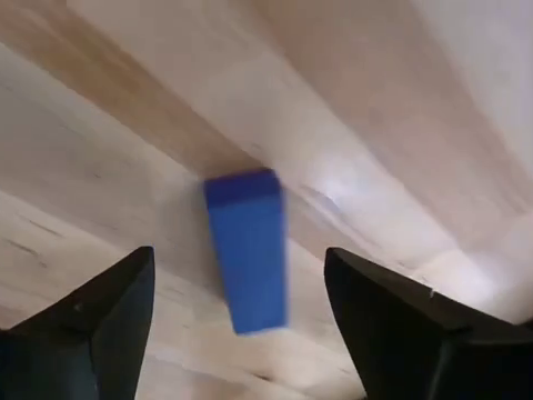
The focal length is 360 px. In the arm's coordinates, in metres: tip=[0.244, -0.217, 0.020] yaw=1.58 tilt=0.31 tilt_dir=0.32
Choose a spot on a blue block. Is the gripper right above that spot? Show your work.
Blue block: pixel (247, 265)
Where the gripper would land: (241, 222)
Error right in the image ≈ 0.003 m
Error up in the image ≈ -0.022 m
Image right, in the arm's axes = (cos(yaw), sin(yaw)) = (cos(1.58), sin(1.58)) = (-0.009, 1.000)
Image up, in the arm's axes = (-sin(yaw), cos(yaw)) = (-1.000, -0.009)
Move = error right × image right + error up × image up = 0.003 × (-0.009, 1.000) + (-0.022) × (-1.000, -0.009) = (0.022, 0.003) m
Target = tip + move = (0.244, -0.217) + (0.022, 0.003) = (0.266, -0.214) m
Distance to move = √(0.022² + 0.003²) = 0.022 m
Lined up (within 0.02 m)? 0.022 ≥ 0.02, so no
